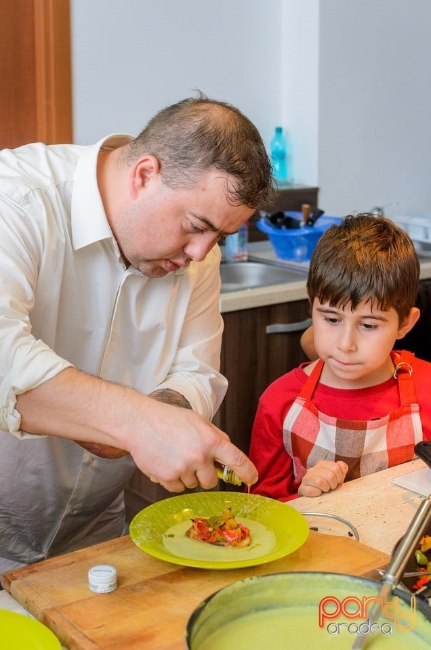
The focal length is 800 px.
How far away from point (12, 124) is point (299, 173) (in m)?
1.21

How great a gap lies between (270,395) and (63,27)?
62.3 inches

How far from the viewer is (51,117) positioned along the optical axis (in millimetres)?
2709

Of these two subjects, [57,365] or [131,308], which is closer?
[57,365]

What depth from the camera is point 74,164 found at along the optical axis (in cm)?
146

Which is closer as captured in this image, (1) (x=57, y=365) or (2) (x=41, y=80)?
(1) (x=57, y=365)

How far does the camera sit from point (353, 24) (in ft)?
10.6

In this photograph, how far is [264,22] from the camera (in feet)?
10.4

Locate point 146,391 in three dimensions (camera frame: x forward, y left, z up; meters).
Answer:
(1.60, 0.14, -0.13)

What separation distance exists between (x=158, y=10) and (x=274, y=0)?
22.2 inches

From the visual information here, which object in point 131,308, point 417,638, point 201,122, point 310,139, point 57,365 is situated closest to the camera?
point 417,638

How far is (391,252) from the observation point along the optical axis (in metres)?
1.69

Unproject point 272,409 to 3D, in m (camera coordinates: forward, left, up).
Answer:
(1.74, -0.12, -0.19)

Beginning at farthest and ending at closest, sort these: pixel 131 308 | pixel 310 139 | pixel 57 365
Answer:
1. pixel 310 139
2. pixel 131 308
3. pixel 57 365

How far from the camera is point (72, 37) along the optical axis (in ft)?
8.86

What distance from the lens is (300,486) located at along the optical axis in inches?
54.6

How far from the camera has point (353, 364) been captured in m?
1.66

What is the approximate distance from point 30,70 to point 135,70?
377mm

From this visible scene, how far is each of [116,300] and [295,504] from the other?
0.50 m

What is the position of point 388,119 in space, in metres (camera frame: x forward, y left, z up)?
(3.46, -0.75, 0.89)

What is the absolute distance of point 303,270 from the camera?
2.85 metres

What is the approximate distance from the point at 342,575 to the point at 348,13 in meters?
2.77

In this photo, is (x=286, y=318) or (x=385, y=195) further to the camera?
(x=385, y=195)
